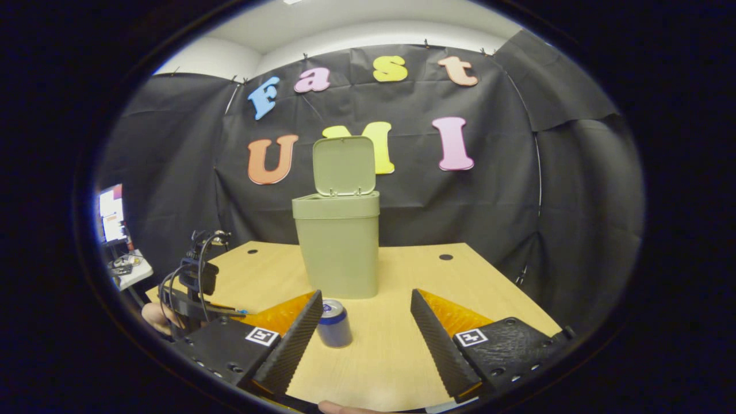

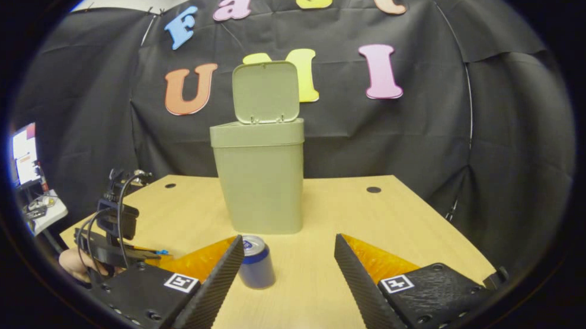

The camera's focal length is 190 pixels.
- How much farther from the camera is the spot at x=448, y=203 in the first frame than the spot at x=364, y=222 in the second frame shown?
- 318 mm
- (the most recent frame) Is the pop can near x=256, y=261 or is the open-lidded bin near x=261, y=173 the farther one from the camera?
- the open-lidded bin
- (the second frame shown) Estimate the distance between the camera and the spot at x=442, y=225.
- about 365 mm
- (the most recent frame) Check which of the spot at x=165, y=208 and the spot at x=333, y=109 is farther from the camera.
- the spot at x=333, y=109
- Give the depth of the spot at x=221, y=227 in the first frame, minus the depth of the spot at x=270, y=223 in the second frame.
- 422 mm
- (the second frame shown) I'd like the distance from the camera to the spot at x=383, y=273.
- about 81 mm
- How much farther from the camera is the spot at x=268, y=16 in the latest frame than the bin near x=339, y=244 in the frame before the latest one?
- 276 mm
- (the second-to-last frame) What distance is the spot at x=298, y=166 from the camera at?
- about 870 mm
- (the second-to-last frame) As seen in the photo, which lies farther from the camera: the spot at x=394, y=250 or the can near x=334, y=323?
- the spot at x=394, y=250
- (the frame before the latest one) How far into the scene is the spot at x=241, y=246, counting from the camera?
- about 806 mm
